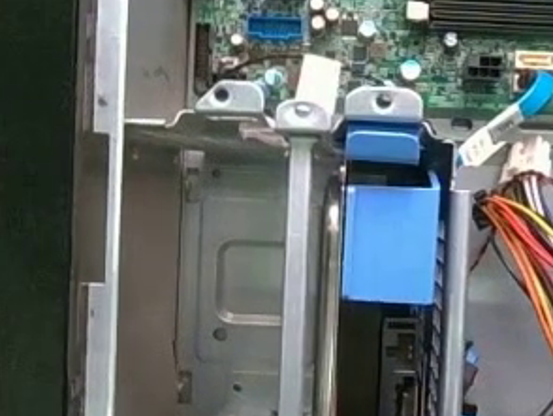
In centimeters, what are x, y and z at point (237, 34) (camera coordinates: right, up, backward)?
(-1.5, 7.0, -30.7)

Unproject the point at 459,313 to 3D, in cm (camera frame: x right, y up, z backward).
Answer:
(4.5, -2.6, -17.7)

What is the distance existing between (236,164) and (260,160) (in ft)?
0.037

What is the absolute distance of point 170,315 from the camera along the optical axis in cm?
31.7

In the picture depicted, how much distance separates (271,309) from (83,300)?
0.566 feet

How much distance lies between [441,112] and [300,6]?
0.074m

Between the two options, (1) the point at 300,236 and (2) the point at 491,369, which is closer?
(1) the point at 300,236

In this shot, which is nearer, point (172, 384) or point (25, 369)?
point (25, 369)

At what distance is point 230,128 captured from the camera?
0.200 metres

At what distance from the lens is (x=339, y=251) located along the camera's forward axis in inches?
6.91

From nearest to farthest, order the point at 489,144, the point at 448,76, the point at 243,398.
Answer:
the point at 489,144 < the point at 448,76 < the point at 243,398

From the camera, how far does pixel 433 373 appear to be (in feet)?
0.584

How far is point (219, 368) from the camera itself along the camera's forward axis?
33.4 cm

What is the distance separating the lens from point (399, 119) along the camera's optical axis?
0.546 feet

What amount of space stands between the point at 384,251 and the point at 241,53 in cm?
16.7

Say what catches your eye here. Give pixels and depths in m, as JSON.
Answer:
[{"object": "disk", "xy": [390, 247], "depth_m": 0.169}]

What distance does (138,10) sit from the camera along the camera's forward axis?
0.837 feet

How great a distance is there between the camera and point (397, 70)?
1.006 feet
